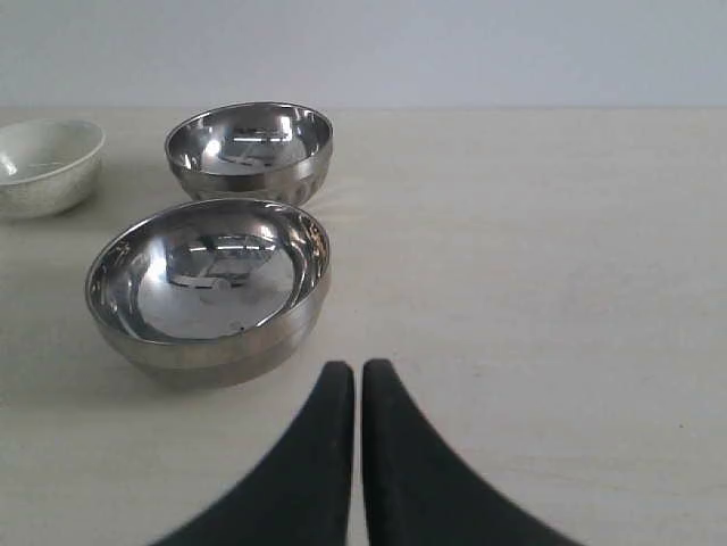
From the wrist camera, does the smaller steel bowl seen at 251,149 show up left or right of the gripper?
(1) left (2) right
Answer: (1)
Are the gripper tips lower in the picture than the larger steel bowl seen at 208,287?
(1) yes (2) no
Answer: (1)
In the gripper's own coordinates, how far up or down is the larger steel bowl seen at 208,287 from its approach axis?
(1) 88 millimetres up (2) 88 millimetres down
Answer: (2)
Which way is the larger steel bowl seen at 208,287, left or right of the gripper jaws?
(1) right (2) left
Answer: (2)
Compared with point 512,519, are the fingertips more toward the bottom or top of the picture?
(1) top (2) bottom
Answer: (1)
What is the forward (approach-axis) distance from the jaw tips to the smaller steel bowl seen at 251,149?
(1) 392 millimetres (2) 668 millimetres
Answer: (1)
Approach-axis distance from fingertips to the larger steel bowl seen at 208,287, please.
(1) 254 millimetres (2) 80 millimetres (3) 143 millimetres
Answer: (1)
